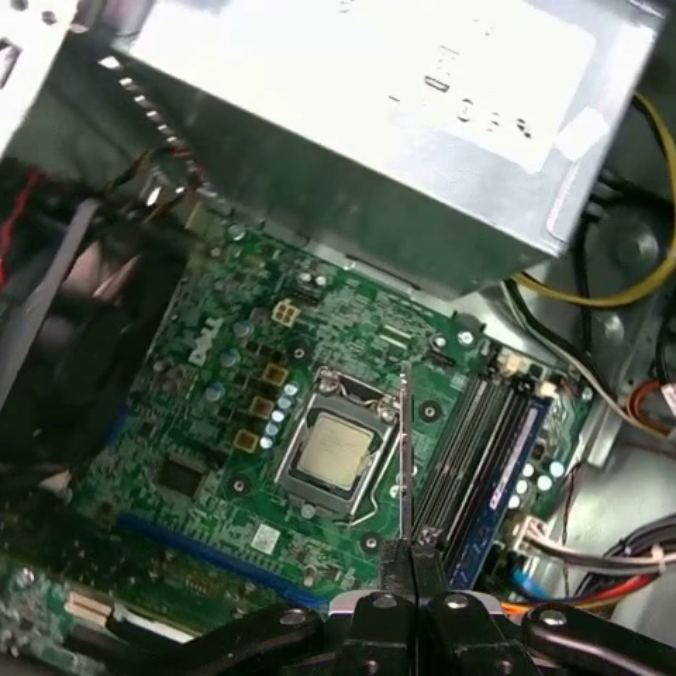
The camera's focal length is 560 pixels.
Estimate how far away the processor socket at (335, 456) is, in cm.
28.6
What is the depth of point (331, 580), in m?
0.290
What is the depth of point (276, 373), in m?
0.285
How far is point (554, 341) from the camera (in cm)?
29.8
